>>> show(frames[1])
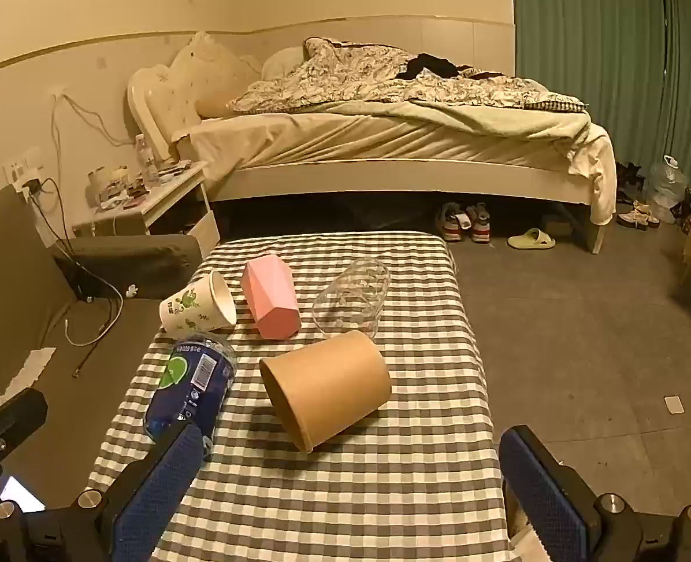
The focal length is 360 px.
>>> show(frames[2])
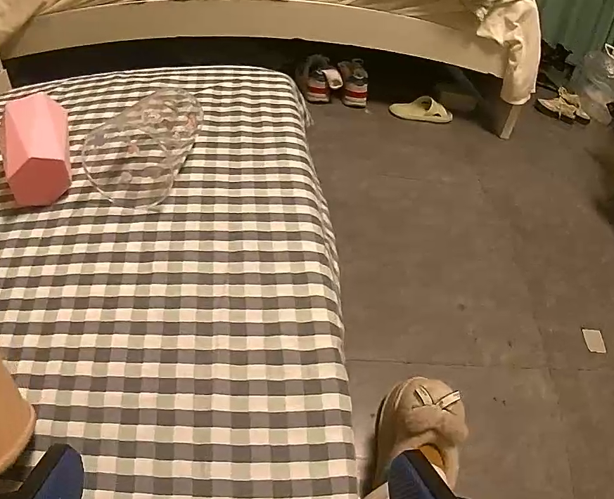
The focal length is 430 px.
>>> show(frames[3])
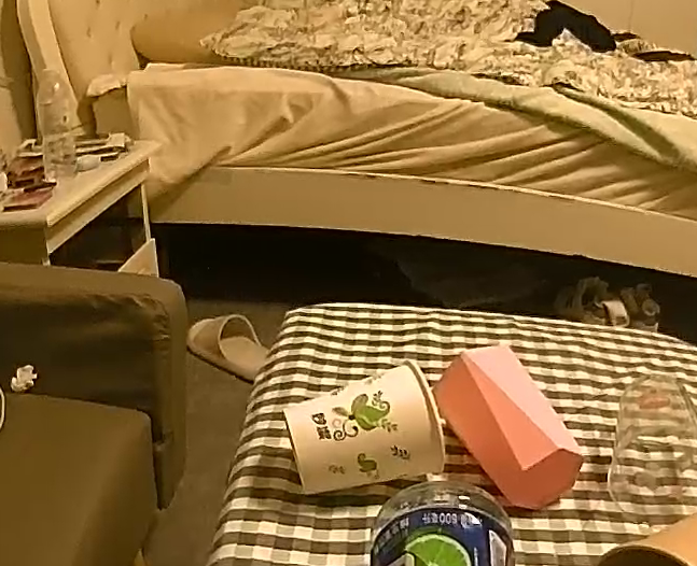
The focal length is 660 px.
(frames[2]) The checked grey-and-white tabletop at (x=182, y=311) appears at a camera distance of 25.5 centimeters.
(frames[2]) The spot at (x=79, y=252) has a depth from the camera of 27.6 centimeters.
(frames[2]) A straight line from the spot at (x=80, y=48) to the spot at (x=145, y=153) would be 143.8 centimeters long.
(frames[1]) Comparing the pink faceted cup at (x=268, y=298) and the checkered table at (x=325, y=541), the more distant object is the pink faceted cup.
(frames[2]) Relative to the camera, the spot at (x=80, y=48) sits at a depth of 138.9 centimeters.
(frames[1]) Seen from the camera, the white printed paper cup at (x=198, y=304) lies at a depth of 38.6 centimeters.
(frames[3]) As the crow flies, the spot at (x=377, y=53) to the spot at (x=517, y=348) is 110.8 centimeters.
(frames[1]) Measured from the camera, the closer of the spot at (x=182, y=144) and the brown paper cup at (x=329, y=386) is the brown paper cup at (x=329, y=386).
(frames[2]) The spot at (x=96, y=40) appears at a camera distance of 119.0 centimeters.
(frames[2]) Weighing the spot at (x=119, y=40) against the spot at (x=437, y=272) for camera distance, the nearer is the spot at (x=437, y=272).
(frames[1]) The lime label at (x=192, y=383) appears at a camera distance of 28.3 centimeters.
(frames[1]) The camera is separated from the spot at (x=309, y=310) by 44.7 centimeters.
